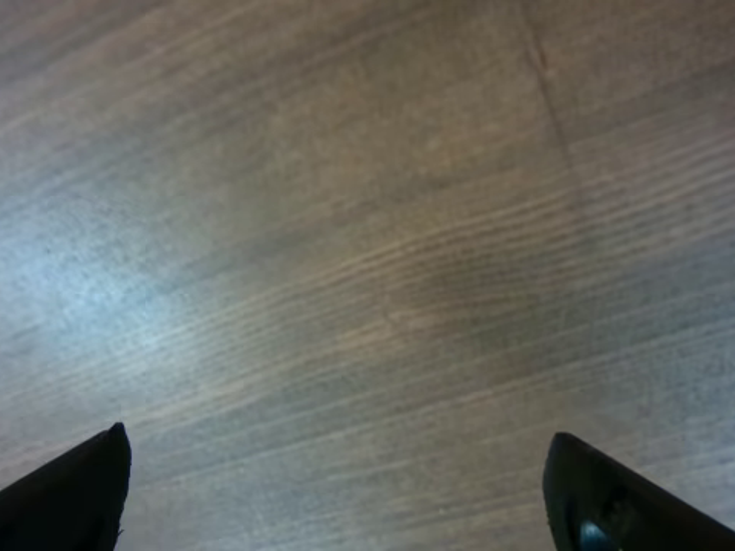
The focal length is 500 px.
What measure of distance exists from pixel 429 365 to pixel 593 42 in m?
0.122

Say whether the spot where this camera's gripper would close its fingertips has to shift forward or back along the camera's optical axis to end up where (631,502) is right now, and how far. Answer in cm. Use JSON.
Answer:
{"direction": "back", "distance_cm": 2.4}

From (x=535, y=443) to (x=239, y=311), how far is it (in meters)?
0.119

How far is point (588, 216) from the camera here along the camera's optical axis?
172 millimetres

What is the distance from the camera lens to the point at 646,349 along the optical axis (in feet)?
0.575

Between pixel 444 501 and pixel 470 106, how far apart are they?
14.4cm

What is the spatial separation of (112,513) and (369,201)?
125mm

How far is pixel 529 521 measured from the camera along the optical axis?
18.6 cm

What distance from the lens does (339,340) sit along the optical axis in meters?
0.186

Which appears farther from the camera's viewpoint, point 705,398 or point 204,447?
point 204,447

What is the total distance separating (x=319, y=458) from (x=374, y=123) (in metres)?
0.128

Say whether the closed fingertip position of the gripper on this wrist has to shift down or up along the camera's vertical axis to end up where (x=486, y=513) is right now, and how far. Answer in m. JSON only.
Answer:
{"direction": "down", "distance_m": 0.054}

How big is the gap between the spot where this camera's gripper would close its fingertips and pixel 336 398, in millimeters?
95

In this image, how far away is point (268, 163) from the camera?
0.595 ft

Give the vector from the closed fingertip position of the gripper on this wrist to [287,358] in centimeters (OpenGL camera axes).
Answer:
(-2.5, 0.3, -9.4)

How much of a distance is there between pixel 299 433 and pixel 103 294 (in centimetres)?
9.6

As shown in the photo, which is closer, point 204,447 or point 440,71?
point 440,71

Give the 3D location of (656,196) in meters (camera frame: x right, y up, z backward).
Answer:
(0.095, 0.026, -0.170)

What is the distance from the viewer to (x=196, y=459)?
0.647ft

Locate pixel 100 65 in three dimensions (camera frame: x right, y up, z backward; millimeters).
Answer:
(-103, 81, -184)

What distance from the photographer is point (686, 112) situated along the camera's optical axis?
166 millimetres

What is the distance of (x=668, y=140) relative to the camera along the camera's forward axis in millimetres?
167

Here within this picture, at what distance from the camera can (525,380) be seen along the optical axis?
0.180 m

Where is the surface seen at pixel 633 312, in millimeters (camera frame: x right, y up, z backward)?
(90, -13, -174)
